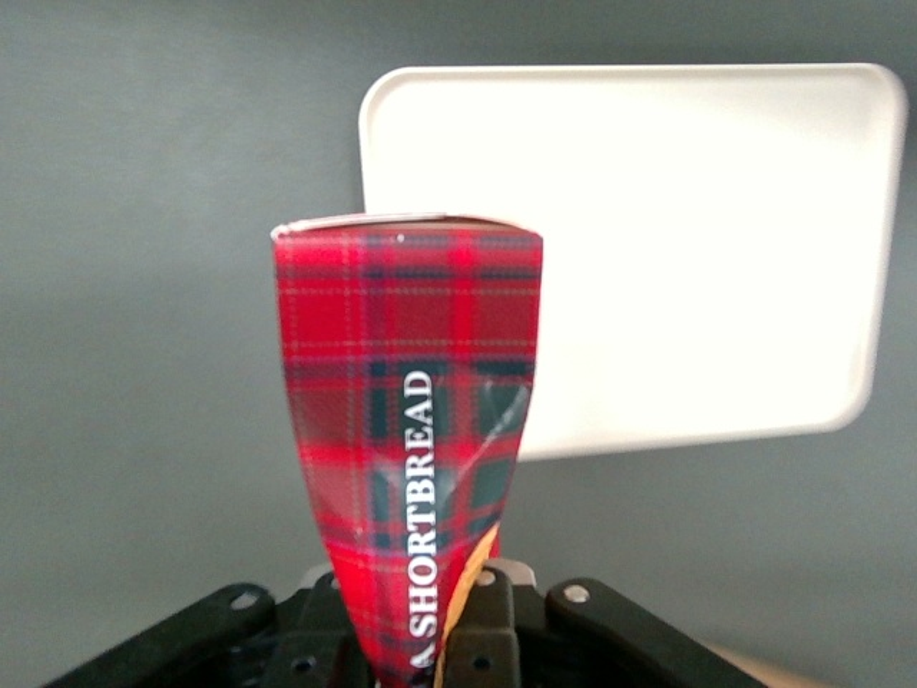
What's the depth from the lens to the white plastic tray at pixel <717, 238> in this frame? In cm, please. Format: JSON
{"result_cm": 40.8}
